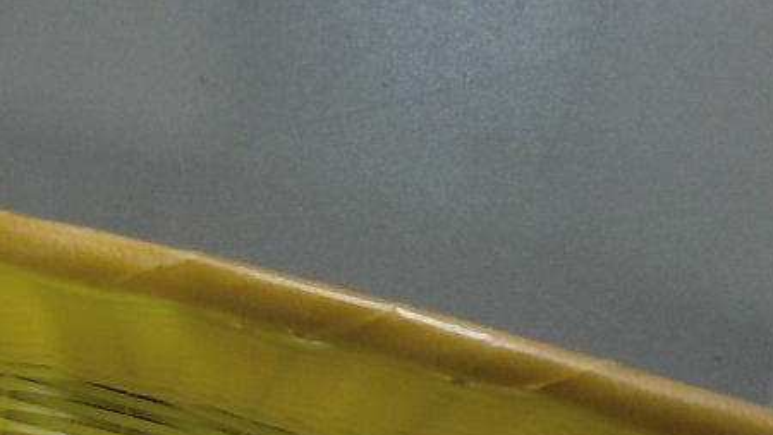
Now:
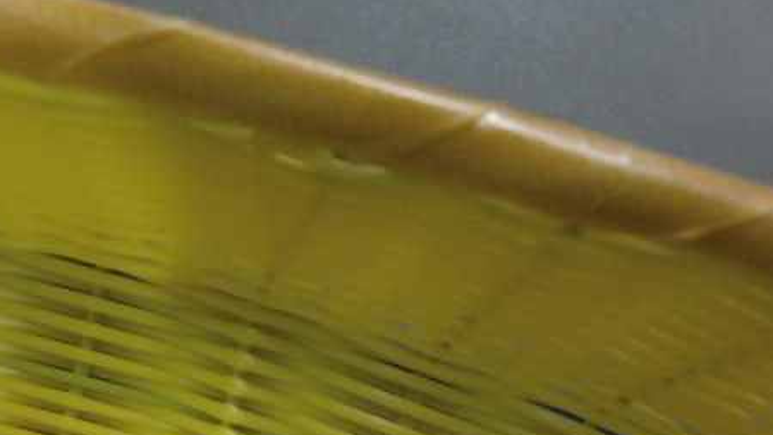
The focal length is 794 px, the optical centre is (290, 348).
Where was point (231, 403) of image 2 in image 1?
out of view
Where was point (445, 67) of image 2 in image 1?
[390, 236]
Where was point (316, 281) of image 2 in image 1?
[292, 405]
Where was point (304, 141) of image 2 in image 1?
[276, 326]
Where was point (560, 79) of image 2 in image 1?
[478, 243]
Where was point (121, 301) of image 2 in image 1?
[146, 418]
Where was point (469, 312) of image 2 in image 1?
[405, 428]
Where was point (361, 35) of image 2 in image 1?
[326, 212]
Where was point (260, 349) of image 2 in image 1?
out of view
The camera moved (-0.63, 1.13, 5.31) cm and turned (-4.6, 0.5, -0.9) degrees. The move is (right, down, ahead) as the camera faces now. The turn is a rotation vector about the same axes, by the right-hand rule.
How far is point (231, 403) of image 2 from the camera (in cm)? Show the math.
In image 1: out of view, so can't triangulate
Estimated depth ~ 16.9 cm
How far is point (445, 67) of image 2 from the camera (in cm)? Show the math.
In image 1: (390, 236)
Lens distortion: small
Without the rotation = (390, 236) rotated by (4.6, -0.5, 0.9) degrees = (387, 172)
Parallax in y = 172 - 67 = 105 px
Pixels from centre = 172 - 348 = -176 px
Depth = (focal length * move down - pixels from centre * move ahead) / parallax = (794 * 1.13 - (-176) * 5.31) / 105 = (897.22 - (-934.56)) / 105 = 1831.78 / 105 = 17.4 cm
